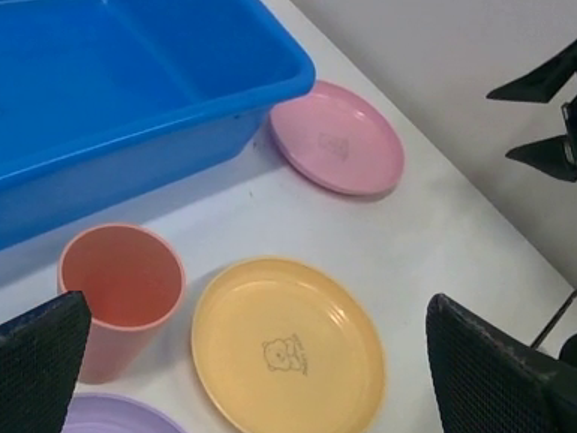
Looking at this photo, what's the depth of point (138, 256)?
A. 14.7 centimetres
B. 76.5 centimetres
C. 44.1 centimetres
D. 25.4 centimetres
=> C
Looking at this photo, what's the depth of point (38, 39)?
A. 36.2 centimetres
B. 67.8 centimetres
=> B
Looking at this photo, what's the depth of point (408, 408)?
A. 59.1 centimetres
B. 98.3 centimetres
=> A
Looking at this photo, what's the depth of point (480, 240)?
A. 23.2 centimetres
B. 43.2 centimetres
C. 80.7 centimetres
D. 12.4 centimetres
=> C
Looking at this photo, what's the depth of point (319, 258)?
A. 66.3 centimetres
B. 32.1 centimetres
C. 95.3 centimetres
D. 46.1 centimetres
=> A
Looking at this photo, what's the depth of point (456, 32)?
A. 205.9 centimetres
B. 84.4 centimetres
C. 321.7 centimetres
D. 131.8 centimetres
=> B
